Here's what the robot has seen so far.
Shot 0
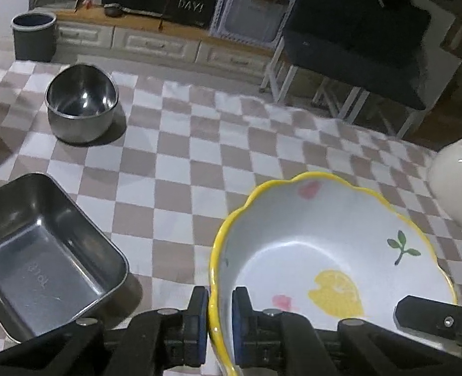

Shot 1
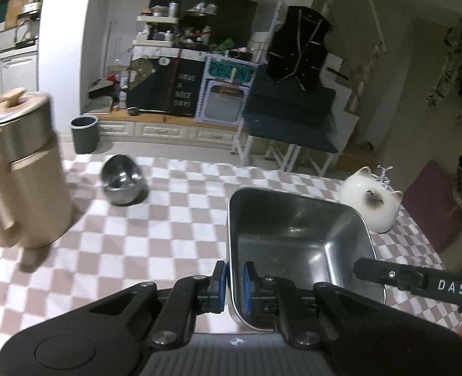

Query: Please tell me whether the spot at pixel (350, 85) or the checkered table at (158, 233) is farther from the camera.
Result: spot at pixel (350, 85)
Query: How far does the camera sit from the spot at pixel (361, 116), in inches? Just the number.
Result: 93.9
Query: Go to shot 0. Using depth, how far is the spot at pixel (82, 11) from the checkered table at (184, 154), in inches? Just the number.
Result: 71.4
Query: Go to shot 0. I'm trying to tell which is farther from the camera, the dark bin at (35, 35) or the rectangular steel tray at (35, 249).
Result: dark bin
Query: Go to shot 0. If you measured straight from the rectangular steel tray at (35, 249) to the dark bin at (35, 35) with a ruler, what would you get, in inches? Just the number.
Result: 67.5
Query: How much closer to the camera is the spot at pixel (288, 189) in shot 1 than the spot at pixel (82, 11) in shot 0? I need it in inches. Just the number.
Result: 46.9
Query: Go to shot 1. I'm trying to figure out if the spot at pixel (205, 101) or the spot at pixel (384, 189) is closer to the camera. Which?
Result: spot at pixel (384, 189)
